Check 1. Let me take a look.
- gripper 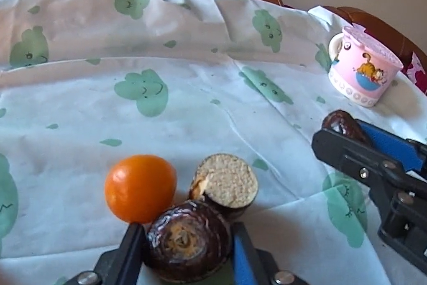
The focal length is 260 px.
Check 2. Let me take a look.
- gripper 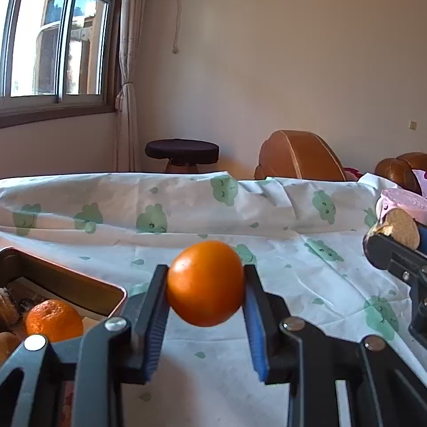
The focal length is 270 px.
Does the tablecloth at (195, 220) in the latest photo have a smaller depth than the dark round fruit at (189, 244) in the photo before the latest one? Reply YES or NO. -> NO
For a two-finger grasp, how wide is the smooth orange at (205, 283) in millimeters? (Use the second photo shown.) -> roughly 31 mm
